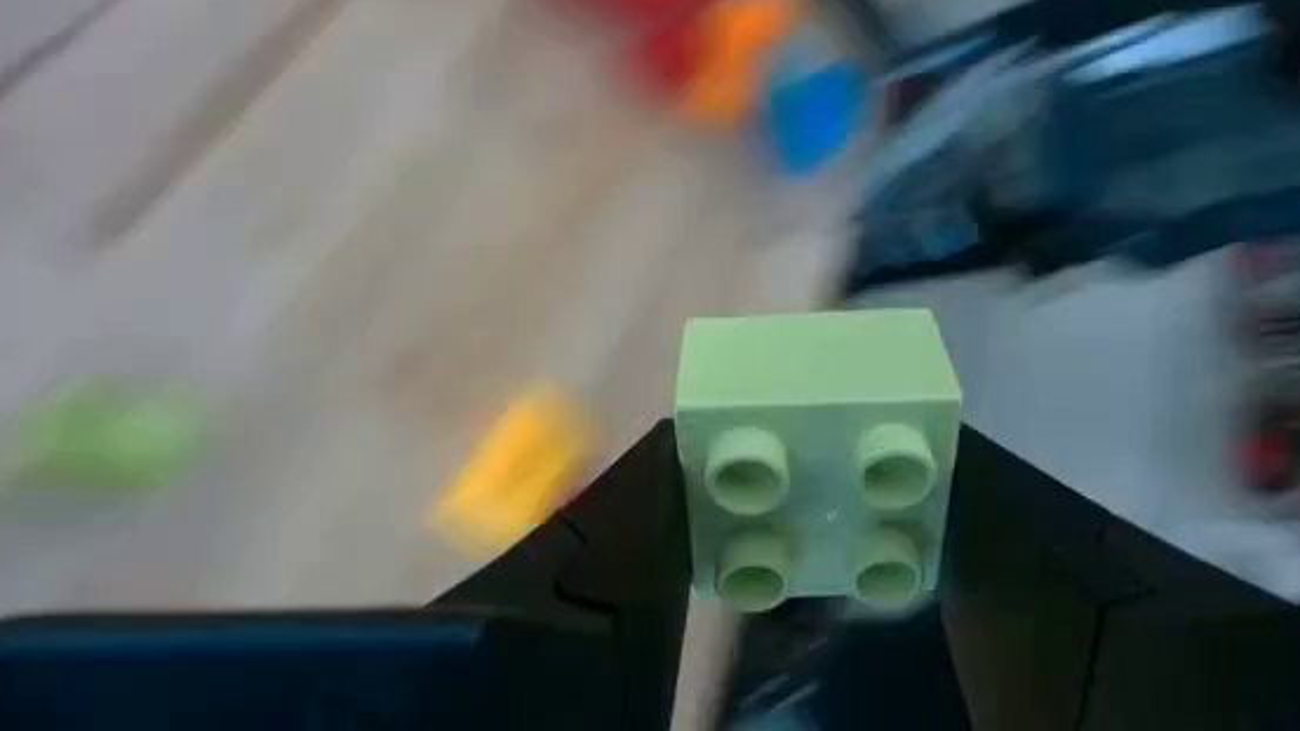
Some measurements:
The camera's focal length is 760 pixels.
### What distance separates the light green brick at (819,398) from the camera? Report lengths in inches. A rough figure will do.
The depth is 3 in.

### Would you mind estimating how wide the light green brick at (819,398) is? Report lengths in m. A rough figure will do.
Close to 0.03 m.

